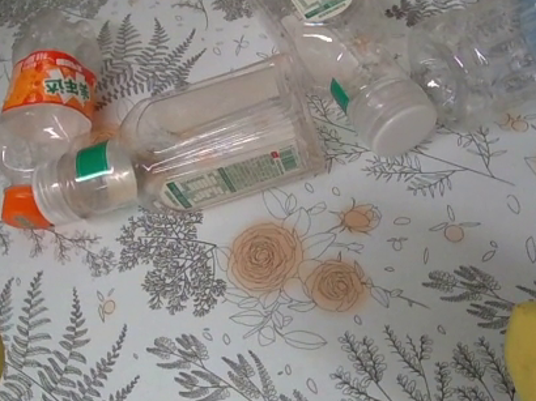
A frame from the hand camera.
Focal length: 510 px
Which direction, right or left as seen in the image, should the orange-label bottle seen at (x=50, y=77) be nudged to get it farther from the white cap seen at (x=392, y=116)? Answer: left
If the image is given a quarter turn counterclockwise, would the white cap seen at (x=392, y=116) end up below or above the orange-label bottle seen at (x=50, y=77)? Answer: above
